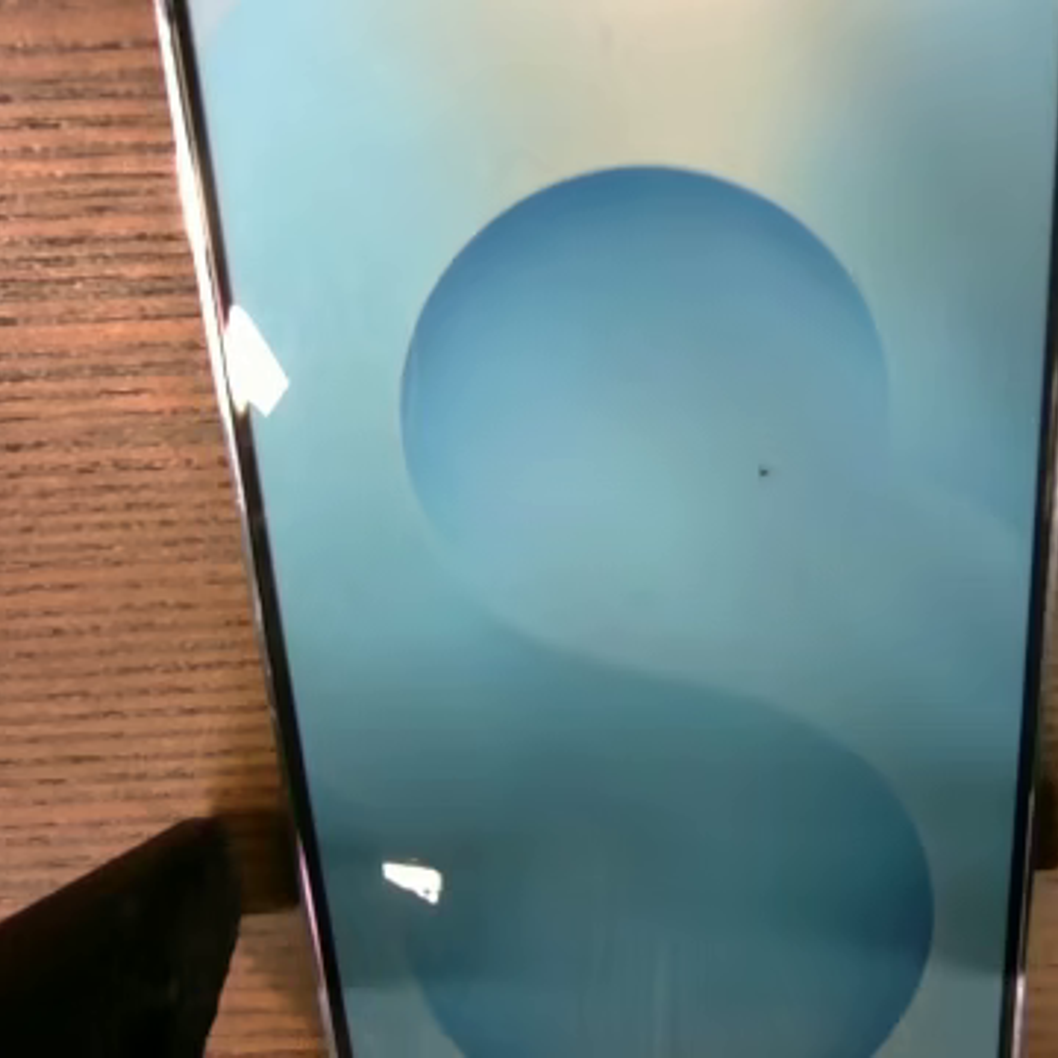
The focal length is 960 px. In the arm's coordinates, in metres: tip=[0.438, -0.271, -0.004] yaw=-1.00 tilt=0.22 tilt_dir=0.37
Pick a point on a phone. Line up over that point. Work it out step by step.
Phone: at (636, 254)
Where the gripper would land: (656, 869)
Offset right in the image ≈ -0.002 m
Offset up in the image ≈ 0.060 m
Image right, in the arm's axes = (cos(yaw), sin(yaw)) = (cos(-1.00), sin(-1.00)) = (0.540, -0.841)
Image up, in the arm's axes = (-sin(yaw), cos(yaw)) = (0.841, 0.540)
Move = offset right · image right + offset up · image up = -0.002 · (0.540, -0.841) + 0.060 · (0.841, 0.540) = (0.049, 0.034) m
Target = tip + move = (0.438, -0.271) + (0.049, 0.034) = (0.487, -0.237) m
Distance to move = √(0.049² + 0.034²) = 0.060 m
Lined up before the move (within 0.02 m)? 0.060 ≥ 0.02, so no
